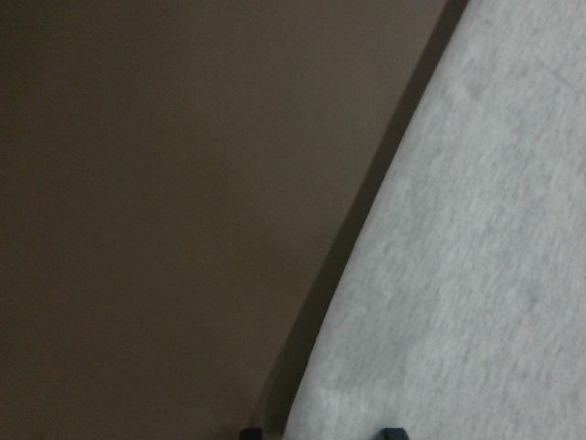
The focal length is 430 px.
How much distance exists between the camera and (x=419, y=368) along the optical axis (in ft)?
0.530

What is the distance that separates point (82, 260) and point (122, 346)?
3.3cm

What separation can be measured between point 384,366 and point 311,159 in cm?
8.1

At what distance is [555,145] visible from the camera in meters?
0.172

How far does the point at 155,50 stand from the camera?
146mm

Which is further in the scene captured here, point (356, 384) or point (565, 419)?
point (565, 419)

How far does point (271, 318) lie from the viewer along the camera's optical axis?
0.155 m

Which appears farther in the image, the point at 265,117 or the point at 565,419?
the point at 565,419

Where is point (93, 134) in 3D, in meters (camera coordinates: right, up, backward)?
(-0.067, 0.030, -0.143)

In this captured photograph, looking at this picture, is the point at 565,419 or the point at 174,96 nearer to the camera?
the point at 174,96

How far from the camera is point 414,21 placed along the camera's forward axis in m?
0.161

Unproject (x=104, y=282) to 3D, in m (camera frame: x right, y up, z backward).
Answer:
(-0.065, -0.021, -0.146)

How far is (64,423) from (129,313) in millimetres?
44

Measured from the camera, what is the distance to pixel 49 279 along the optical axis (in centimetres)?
14.3

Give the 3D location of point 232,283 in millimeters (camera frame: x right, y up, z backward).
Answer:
(-22, -22, -152)

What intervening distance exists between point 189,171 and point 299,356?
0.078 meters

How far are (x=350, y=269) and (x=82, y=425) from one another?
10.8cm

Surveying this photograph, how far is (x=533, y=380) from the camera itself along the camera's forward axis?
6.80 inches

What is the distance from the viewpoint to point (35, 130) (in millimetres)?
140

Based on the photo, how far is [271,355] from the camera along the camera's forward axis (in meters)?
0.155

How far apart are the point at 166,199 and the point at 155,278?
2.8cm
